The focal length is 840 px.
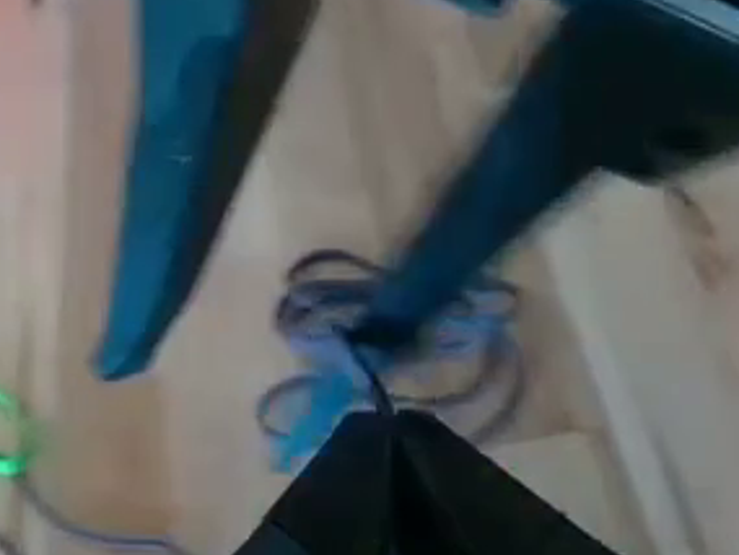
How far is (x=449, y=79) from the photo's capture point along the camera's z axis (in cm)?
33.5

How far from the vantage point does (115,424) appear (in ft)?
0.842

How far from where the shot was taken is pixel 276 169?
313 millimetres

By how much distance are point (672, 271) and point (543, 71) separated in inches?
7.70

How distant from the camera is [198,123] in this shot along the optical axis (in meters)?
0.113

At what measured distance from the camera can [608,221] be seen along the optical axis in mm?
292

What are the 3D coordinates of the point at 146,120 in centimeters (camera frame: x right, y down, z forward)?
(-3.1, -2.1, 11.4)

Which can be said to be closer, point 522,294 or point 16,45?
point 522,294

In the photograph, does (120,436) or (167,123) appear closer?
(167,123)

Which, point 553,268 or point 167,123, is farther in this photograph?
point 553,268

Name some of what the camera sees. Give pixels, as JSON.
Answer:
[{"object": "thin dark band", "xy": [379, 387]}]

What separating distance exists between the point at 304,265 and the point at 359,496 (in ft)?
0.694

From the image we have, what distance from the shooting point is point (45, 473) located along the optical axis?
0.248m

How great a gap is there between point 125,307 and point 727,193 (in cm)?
23.9

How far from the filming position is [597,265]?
0.282 meters

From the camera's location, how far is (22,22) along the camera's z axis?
1.217ft

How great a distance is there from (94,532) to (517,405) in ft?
0.427

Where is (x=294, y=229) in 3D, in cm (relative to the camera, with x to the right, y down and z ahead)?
(-2.7, -1.7, 29.7)
